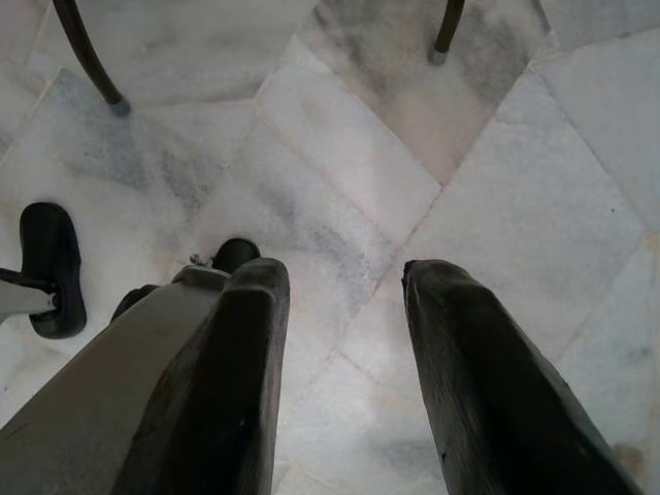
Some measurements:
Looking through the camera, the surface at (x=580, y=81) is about 65.2 cm away.
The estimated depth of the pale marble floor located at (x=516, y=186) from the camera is 65.2 cm.
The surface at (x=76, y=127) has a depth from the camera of 59.7 cm.
